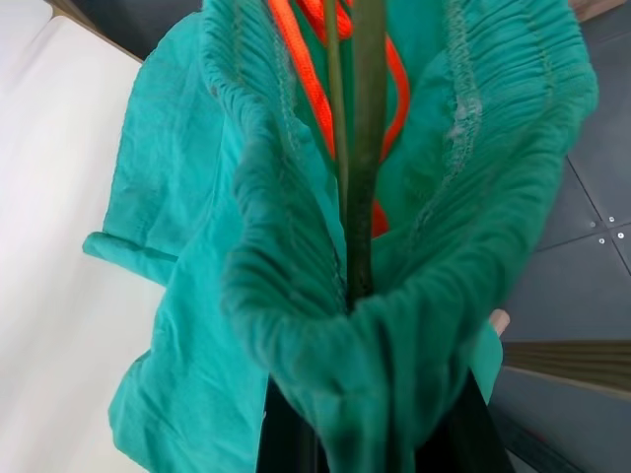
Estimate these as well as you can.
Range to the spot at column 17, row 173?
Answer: It's roughly 338 mm from the lens.
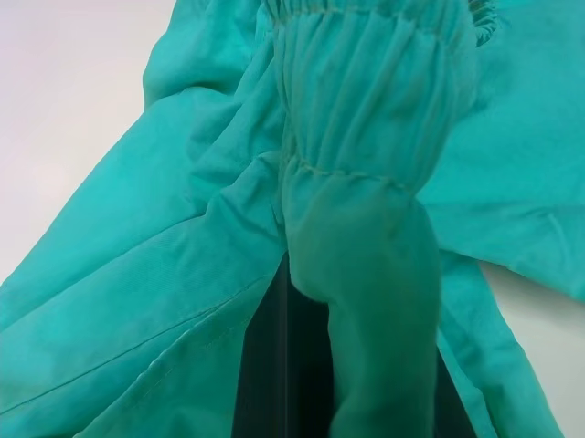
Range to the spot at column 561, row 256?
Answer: It's roughly 103 mm from the lens.
